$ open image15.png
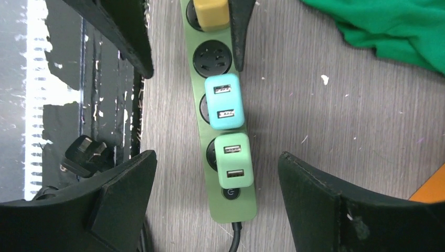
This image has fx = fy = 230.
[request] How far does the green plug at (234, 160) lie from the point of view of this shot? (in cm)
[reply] 16.5 cm
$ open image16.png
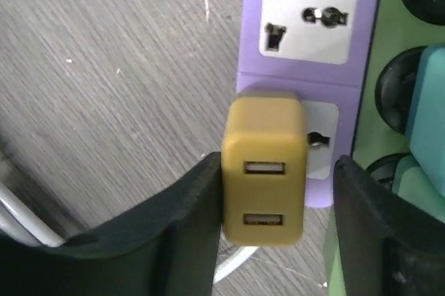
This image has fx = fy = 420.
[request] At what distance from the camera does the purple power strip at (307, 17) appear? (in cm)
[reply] 15.5 cm
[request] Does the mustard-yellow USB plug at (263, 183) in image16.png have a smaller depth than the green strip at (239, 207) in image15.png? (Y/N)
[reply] Y
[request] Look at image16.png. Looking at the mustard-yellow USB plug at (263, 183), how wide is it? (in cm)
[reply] 2.5 cm
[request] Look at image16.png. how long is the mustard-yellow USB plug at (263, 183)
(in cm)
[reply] 5.0 cm
